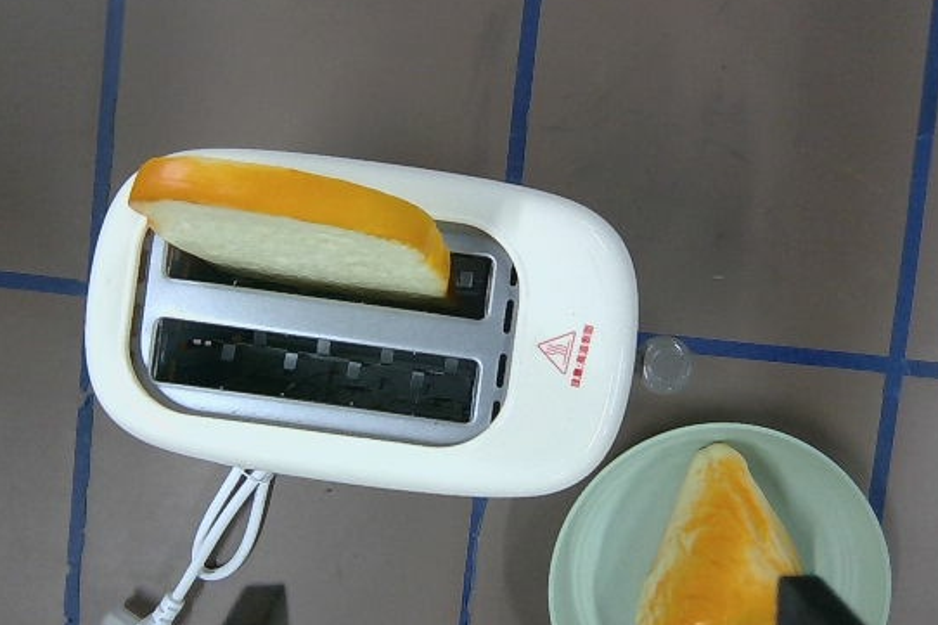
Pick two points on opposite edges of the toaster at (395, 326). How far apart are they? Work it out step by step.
True size ≈ 21.8 cm
Opposite edges: (88, 288), (632, 356)
Size in the image = √((632 - 88)² + (356 - 288)²) = 548 px
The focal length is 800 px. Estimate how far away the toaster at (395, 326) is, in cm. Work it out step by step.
Depth = focal length · true size / size in the image = 800 · 21.8 / 548 = 31.8 cm
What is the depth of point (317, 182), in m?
0.24
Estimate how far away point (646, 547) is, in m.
0.49
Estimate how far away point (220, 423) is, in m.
0.32
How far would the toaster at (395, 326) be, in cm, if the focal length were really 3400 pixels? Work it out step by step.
Depth = focal length · true size / size in the image = 3400 · 21.8 / 548 = 135.3 cm
